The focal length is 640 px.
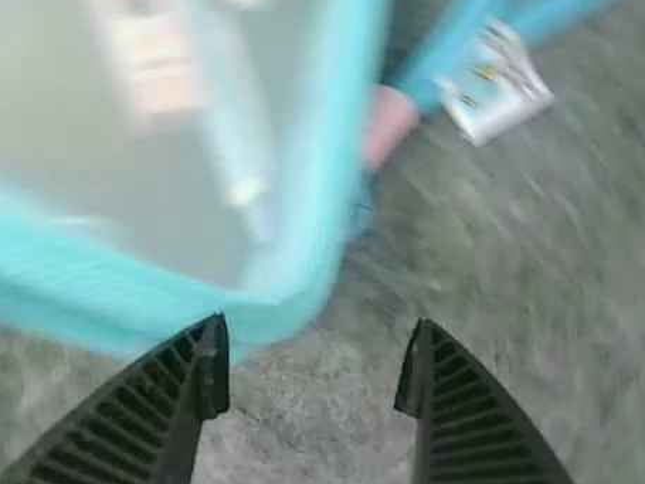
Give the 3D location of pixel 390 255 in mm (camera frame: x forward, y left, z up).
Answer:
(213, -22, -4)

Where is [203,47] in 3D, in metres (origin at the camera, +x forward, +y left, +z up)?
(0.206, 0.039, 0.063)

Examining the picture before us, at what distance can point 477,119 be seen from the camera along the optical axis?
21.3 centimetres

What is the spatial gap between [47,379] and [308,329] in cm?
8.5

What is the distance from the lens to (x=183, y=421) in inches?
4.18

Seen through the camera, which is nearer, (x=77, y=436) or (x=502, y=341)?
(x=77, y=436)

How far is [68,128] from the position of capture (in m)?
0.192

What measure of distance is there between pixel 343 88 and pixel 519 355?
0.107 meters

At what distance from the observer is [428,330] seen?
127 millimetres

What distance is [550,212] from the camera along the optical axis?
22.0cm

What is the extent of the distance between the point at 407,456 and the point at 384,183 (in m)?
0.092

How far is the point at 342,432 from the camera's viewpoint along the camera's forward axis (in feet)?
0.703

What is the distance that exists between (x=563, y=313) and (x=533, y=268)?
0.019m

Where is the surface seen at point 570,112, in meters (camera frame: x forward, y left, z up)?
(0.221, -0.083, 0.044)

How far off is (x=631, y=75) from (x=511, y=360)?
0.105 metres

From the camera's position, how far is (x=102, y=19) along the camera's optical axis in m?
0.199

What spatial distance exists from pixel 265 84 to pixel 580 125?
0.107m

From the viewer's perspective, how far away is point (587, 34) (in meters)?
0.223

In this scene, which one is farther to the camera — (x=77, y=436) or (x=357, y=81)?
(x=357, y=81)

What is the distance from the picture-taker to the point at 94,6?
19.8cm

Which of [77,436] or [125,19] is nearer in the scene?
[77,436]
